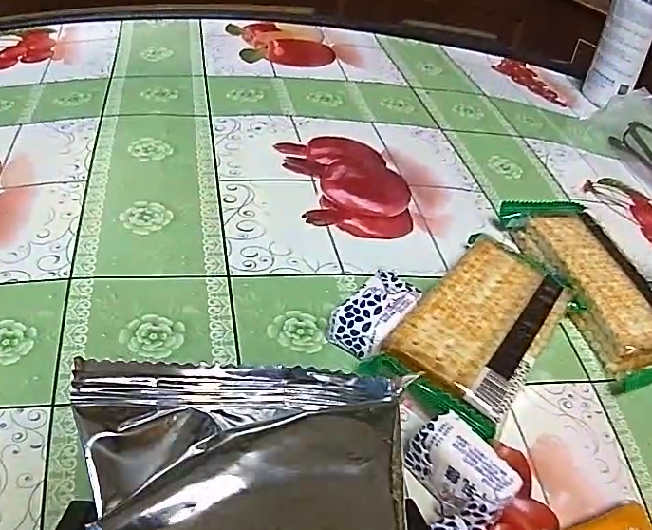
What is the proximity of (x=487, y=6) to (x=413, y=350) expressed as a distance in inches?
46.76

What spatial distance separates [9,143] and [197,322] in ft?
0.545

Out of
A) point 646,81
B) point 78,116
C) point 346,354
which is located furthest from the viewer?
point 646,81

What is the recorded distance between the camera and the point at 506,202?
29.7 cm

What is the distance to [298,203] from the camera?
26.8 centimetres

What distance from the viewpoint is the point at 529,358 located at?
0.191m

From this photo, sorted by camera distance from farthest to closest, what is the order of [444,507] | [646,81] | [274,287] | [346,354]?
1. [646,81]
2. [274,287]
3. [346,354]
4. [444,507]

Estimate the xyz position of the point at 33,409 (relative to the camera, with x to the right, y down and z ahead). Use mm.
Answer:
(-91, 44, 162)

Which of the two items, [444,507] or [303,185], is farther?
[303,185]

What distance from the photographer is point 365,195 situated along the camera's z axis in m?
0.283

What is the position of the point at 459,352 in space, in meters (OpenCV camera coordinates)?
(0.044, 0.028, 0.187)

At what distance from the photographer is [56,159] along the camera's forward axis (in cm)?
26.7

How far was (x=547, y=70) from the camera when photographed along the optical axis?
0.521 m

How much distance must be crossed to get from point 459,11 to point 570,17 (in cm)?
27.8

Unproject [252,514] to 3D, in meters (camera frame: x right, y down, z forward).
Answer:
(-0.012, 0.042, 0.093)

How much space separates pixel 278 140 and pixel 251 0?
86.3 cm

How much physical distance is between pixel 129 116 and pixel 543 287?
0.231 m

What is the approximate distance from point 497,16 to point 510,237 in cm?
108.8

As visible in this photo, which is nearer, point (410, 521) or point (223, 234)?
point (410, 521)

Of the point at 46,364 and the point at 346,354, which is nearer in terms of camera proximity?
the point at 46,364

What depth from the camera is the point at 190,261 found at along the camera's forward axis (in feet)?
0.740

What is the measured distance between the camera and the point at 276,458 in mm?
100

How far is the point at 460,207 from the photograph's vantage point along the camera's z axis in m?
0.293
